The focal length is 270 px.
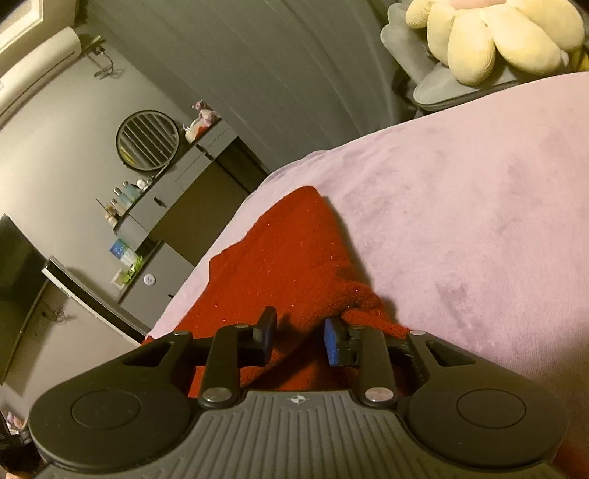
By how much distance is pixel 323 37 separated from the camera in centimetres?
76.6

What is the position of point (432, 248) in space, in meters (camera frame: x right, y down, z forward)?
(0.082, -0.002, 0.156)

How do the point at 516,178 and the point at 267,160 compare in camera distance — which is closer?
the point at 516,178

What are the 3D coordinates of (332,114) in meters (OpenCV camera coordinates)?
(0.142, -0.585, 1.057)

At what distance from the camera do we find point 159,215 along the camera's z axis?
1241 mm

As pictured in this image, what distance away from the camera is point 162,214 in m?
1.252

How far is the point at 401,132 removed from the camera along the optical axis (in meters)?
0.297

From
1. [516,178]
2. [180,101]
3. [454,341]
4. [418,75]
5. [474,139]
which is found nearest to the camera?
[454,341]

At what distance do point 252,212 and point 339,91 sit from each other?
0.763 m

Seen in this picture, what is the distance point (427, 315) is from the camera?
0.130m

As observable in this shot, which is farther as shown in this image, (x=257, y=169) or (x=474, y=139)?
(x=257, y=169)

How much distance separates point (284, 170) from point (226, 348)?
0.504 metres

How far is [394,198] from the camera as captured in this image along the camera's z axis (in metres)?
0.218

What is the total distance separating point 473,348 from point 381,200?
15.6 cm

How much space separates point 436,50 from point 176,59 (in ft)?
4.388

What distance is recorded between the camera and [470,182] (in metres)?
0.165

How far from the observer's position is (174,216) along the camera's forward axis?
161.1 cm

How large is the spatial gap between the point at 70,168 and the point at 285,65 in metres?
1.375

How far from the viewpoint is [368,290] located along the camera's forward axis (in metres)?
0.132

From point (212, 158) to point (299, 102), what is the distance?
58.7 cm

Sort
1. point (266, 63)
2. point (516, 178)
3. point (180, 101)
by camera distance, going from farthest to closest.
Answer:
point (180, 101) → point (266, 63) → point (516, 178)

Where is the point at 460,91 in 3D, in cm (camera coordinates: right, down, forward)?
(34.7, -34.4, 44.2)

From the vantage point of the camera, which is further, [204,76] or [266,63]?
[204,76]
